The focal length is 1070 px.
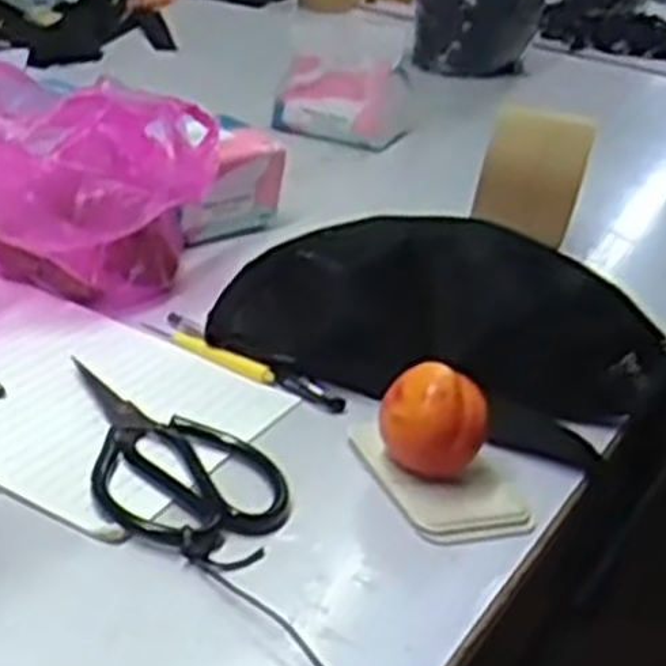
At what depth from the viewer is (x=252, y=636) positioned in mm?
470

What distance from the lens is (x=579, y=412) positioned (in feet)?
2.218

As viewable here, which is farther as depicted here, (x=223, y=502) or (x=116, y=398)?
(x=116, y=398)

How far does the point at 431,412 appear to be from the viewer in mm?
567

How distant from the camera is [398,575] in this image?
1.731 feet

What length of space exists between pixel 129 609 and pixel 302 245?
0.292m

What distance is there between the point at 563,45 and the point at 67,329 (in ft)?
3.699

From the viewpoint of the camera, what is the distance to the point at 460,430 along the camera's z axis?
1.878ft

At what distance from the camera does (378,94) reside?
1.163 m

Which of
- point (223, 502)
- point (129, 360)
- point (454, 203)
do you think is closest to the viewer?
point (223, 502)

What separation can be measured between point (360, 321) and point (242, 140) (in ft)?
0.821

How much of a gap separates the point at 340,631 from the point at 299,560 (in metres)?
0.050

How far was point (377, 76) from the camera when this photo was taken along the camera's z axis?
3.748 ft

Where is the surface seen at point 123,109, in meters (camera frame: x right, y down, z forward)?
(-0.135, -0.141, 0.701)

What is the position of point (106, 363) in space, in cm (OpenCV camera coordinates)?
(-14.0, 1.8, 65.5)

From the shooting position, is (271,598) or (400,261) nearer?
(271,598)

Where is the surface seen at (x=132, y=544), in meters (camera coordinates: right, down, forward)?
(-0.097, 0.102, 0.505)

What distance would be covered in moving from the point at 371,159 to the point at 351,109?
0.054m

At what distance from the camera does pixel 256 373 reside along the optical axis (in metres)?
0.670

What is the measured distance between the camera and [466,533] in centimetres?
56.0

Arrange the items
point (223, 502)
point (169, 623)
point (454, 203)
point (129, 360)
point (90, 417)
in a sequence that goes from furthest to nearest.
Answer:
point (454, 203) > point (129, 360) > point (90, 417) > point (223, 502) > point (169, 623)

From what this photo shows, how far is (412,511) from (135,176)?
0.993 ft

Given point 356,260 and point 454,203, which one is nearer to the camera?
point 356,260
